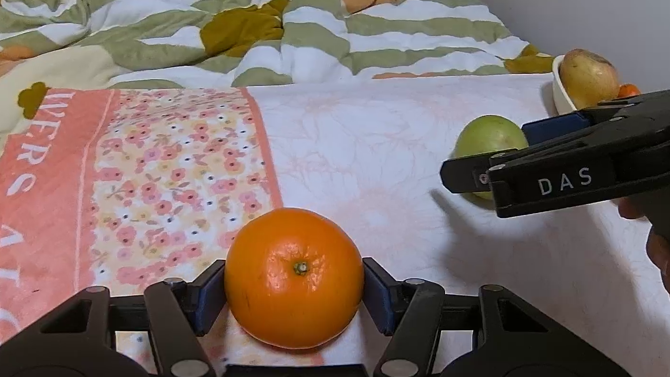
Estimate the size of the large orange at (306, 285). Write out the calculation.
Actual span ~ 5.4 cm
Edges: (230, 248), (356, 310)
Span in pixels = sqrt((356 - 230)**2 + (310 - 248)**2) = 140 px
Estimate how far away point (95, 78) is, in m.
0.50
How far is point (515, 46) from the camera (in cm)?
67.1
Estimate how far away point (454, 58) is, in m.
0.57
